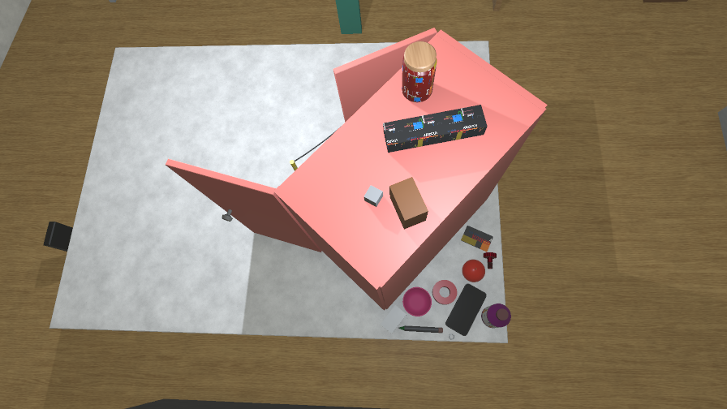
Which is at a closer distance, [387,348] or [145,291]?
[145,291]

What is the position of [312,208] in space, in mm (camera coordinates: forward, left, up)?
(809, 94, -8)

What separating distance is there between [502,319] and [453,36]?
75.14 inches

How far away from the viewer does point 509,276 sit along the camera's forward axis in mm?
2114

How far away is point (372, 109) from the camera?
86.2cm

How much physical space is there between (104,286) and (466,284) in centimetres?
113.8

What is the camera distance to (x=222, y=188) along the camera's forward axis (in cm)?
90.6

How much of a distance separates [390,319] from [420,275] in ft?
0.534

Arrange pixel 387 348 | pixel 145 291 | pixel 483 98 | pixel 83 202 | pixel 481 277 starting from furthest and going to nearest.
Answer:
pixel 387 348
pixel 83 202
pixel 145 291
pixel 481 277
pixel 483 98

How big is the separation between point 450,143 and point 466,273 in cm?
55.9

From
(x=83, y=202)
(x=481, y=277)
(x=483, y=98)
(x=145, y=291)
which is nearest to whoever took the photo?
(x=483, y=98)

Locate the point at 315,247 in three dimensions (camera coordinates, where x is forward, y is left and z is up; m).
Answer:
(1.309, 0.145, -0.131)

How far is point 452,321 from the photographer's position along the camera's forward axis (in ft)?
4.167

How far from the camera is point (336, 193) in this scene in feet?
2.672

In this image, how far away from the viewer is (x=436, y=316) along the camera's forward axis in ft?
4.219

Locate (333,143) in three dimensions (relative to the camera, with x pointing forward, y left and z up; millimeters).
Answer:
(846, 59, 119)

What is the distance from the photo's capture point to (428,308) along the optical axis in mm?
1277

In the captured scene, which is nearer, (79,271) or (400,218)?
(400,218)

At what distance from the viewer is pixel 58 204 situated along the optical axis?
2.395m

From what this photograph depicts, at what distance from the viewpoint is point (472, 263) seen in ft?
4.158

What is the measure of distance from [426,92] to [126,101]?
1.251 m

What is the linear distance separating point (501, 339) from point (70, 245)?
4.590ft

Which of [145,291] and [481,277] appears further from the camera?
[145,291]
